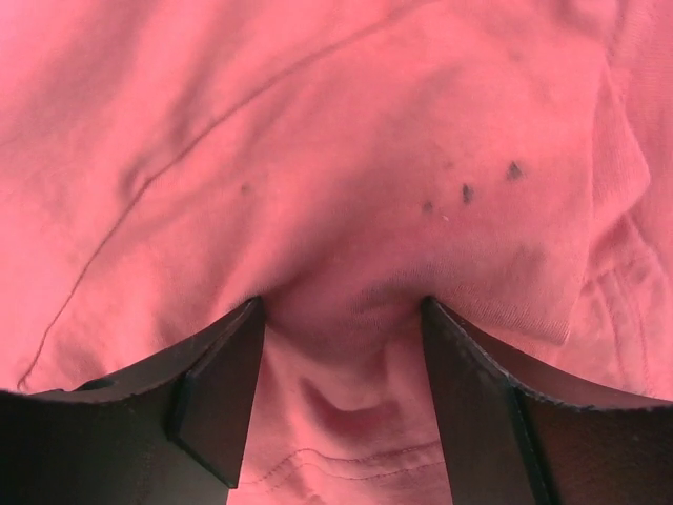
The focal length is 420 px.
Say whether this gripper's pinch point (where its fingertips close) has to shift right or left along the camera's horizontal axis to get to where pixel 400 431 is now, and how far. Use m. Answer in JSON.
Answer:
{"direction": "right", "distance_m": 0.022}

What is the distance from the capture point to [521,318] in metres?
0.139

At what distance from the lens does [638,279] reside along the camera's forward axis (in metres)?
0.142

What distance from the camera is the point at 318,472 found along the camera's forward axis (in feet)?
0.538

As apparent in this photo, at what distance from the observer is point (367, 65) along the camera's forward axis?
0.126 metres

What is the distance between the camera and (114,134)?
13.3 centimetres

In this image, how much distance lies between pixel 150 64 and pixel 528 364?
0.439ft

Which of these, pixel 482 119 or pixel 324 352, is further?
pixel 324 352

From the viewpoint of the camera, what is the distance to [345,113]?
0.130 metres

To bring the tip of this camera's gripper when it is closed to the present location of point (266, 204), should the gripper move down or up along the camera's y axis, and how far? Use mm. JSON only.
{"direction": "up", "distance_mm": 36}

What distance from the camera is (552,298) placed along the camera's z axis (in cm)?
13.8

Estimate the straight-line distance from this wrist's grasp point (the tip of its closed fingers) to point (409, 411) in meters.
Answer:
0.048

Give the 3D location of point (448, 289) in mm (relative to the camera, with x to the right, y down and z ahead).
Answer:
(35, 10, 139)

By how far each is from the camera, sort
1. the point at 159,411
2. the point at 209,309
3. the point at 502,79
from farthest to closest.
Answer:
the point at 209,309, the point at 502,79, the point at 159,411

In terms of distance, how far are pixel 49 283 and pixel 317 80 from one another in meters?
0.123

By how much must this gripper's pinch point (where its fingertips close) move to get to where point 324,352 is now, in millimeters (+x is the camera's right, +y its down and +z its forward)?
(-6, 16, 2)

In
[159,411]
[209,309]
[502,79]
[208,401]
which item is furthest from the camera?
[209,309]

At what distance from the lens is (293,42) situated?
0.123m

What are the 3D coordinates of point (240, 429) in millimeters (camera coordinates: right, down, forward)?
(-30, 48, 117)

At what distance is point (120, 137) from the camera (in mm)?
133

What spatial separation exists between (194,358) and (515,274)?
102mm

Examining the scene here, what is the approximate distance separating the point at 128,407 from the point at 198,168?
95 millimetres

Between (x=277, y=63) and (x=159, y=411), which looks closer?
(x=159, y=411)

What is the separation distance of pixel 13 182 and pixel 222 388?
11.0cm

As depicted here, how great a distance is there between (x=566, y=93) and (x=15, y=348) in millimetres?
223

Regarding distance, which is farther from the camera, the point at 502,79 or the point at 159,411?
the point at 502,79

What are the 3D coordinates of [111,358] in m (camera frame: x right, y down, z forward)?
(-0.090, 0.038, 0.159)
